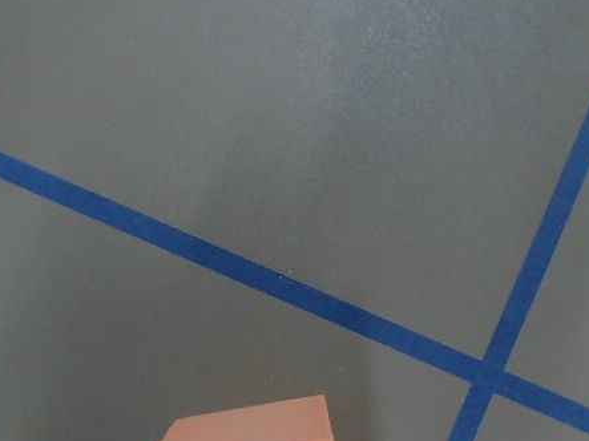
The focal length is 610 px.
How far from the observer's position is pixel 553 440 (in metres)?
0.25

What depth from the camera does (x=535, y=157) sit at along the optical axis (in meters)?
0.26

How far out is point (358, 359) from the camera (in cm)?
25.3

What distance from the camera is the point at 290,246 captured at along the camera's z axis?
0.25m

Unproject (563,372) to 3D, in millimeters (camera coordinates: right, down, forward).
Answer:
(112, 63, 253)

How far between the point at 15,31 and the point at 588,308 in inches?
10.44

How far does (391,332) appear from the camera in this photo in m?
0.25

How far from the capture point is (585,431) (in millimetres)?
252

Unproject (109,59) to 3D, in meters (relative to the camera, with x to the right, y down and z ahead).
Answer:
(-0.077, -0.067, 0.257)

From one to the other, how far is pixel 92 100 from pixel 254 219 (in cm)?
8.4

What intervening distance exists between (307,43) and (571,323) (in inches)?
6.33

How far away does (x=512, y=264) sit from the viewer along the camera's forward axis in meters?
0.25

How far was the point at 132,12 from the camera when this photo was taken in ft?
0.84

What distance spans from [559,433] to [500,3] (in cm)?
18.2

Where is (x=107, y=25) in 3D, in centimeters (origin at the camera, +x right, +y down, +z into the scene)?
(-7.8, -8.1, 25.7)

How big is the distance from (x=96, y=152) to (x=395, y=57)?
13.1 centimetres

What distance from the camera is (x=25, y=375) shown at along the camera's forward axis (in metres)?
0.25

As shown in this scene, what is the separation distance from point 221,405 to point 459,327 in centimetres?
10.3
